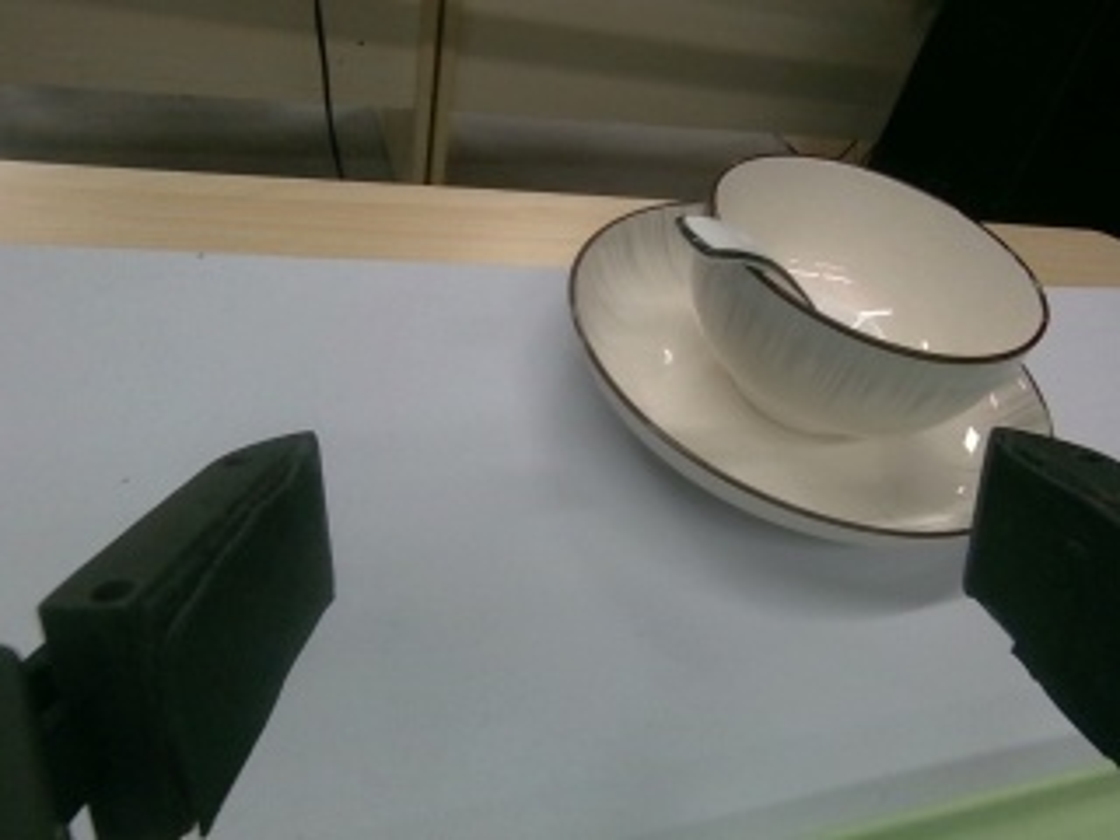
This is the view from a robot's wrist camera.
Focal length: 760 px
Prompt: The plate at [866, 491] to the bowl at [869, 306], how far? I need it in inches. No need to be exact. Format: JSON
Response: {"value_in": 3}

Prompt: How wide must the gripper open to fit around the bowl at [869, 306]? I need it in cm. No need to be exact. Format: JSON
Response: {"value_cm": 11}

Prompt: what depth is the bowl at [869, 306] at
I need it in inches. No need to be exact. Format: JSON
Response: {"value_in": 11}

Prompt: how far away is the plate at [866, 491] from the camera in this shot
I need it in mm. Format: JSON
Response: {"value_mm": 260}

